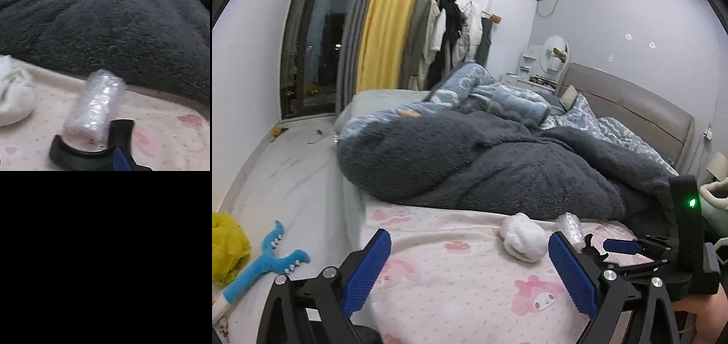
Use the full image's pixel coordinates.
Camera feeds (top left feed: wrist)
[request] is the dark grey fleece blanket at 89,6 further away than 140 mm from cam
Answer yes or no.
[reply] yes
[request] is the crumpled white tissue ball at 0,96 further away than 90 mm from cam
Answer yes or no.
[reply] yes
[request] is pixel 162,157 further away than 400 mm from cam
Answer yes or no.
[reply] no
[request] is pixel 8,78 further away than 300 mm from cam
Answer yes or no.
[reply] no
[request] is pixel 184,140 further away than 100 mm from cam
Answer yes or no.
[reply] yes
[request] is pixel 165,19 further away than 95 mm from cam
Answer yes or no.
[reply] yes
